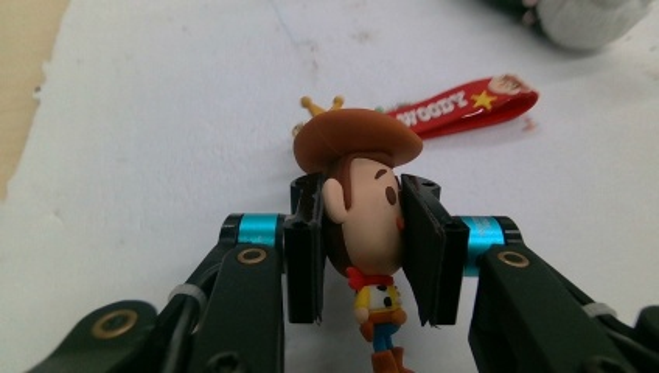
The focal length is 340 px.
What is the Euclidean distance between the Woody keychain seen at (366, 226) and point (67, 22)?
It comes to 251 millimeters.
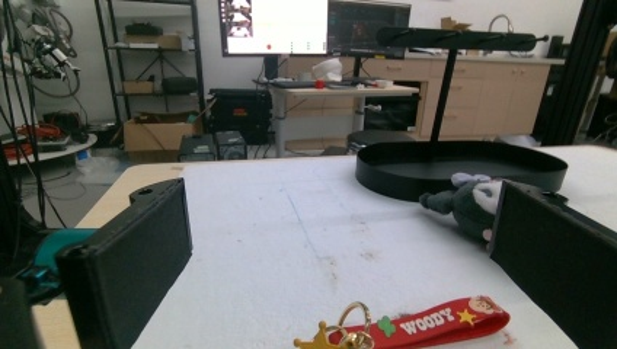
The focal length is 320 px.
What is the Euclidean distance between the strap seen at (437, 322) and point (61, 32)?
It comes to 3240 millimeters.
